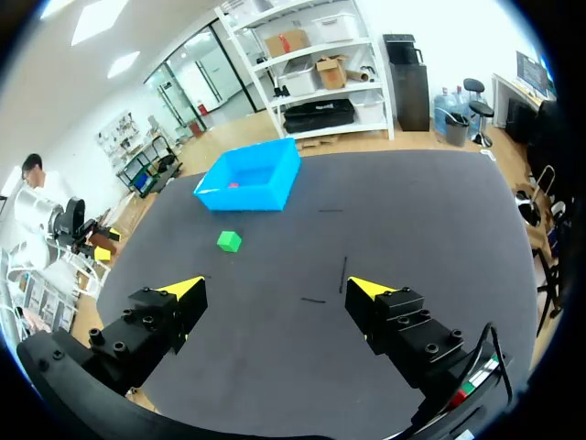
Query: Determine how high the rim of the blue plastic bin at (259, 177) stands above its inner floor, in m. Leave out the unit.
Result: 0.071
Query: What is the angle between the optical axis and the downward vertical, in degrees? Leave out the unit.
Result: 43
